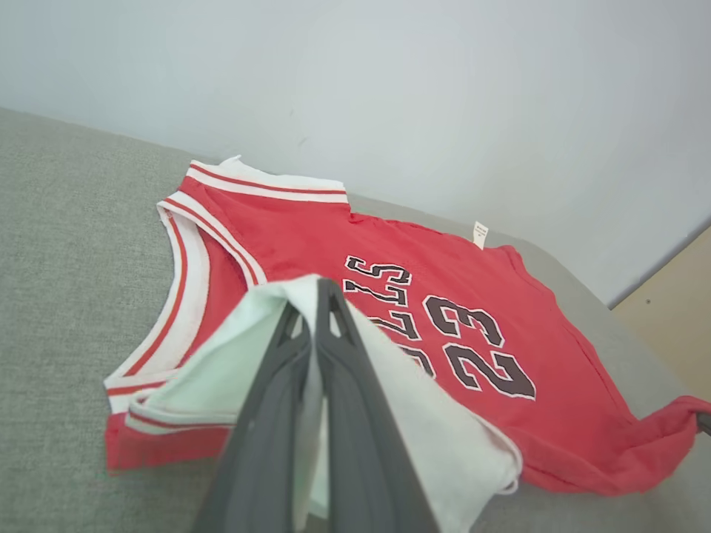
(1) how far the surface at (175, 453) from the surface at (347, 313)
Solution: 0.113 metres
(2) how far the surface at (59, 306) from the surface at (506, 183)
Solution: 0.789 metres
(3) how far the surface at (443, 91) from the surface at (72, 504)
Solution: 0.660 metres
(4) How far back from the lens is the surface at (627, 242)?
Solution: Around 1.085 metres.
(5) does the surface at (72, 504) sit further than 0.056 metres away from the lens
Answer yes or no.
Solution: Yes
